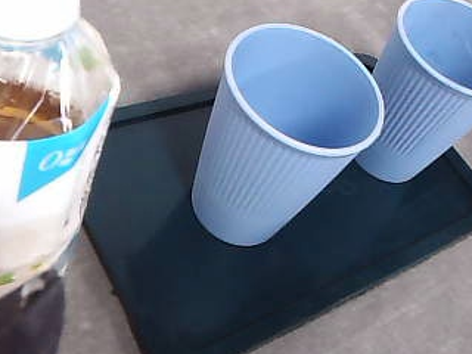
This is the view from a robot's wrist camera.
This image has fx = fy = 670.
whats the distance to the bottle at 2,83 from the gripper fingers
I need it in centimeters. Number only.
10.1

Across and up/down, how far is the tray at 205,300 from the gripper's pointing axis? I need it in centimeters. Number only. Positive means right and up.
[-4.2, -13.9]

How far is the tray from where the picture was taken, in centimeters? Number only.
35.2

